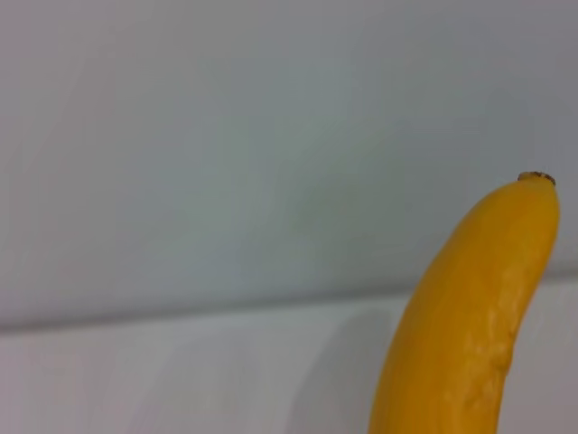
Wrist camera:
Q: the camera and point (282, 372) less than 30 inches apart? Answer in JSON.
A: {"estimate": true}
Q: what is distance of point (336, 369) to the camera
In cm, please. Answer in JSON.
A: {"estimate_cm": 33.2}
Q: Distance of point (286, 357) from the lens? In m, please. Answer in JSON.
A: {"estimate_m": 0.334}
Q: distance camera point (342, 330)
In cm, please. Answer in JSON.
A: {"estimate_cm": 36.0}
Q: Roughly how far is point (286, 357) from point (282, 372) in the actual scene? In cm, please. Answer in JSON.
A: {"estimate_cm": 1.2}
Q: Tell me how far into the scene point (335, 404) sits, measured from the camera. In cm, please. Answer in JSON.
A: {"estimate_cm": 31.1}
